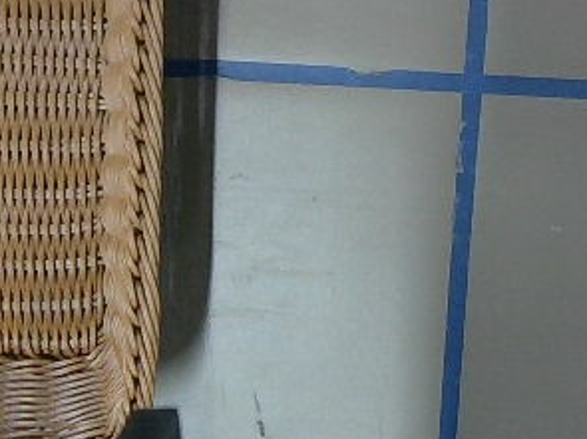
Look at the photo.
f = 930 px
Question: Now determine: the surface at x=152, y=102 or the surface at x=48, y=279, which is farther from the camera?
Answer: the surface at x=48, y=279

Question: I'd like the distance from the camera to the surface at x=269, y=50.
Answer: 47.6 centimeters

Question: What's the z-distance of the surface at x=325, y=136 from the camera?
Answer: 48.1 centimeters

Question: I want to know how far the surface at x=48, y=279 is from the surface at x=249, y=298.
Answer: 10.5 centimeters

